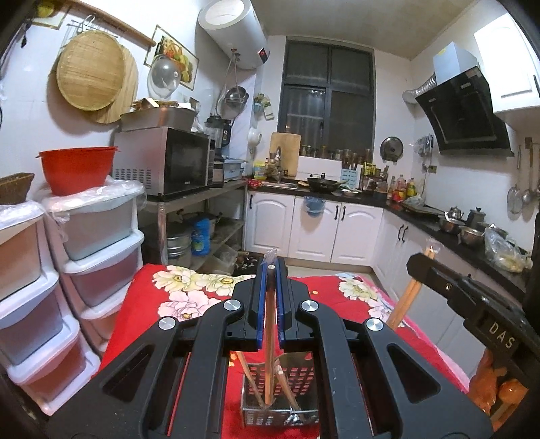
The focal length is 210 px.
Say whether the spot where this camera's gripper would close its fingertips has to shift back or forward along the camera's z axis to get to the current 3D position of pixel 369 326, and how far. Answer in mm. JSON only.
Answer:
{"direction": "back", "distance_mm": 68}

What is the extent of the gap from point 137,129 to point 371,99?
2464mm

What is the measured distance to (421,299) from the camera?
910mm

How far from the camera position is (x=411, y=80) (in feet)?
5.723

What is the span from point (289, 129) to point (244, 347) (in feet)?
8.279

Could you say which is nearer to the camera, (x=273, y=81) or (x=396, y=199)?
(x=396, y=199)

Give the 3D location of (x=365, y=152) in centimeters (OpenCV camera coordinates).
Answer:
(110.2, -72.8, 214.7)

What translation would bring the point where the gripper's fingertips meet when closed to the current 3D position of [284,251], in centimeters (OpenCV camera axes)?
(13.6, 29.6, 178.5)

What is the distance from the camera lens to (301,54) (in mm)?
2045

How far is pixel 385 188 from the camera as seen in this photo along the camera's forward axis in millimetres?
1990

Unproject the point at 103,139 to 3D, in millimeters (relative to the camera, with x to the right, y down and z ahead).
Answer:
(-732, -334, 653)

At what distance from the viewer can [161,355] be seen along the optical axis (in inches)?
1.93

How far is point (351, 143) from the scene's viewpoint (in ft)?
7.144

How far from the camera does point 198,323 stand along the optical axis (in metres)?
0.068

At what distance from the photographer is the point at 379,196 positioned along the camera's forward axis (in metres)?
1.897

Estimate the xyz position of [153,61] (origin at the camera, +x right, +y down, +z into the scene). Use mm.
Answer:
(-650, -859, 787)

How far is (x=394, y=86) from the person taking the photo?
6.022 feet

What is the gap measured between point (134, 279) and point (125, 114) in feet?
2.265

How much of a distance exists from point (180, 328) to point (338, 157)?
2374mm

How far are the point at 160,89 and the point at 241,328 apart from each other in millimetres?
1267

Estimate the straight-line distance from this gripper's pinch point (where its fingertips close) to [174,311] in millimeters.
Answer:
437

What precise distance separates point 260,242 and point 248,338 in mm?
1876

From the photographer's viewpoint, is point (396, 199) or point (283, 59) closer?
point (396, 199)

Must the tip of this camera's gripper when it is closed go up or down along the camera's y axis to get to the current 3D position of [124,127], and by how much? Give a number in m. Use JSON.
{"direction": "up", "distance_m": 0.420}

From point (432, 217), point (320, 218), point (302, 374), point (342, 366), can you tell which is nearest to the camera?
point (342, 366)

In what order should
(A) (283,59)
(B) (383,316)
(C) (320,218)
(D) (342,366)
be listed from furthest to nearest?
1. (A) (283,59)
2. (C) (320,218)
3. (B) (383,316)
4. (D) (342,366)

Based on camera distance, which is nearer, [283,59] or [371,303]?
[371,303]
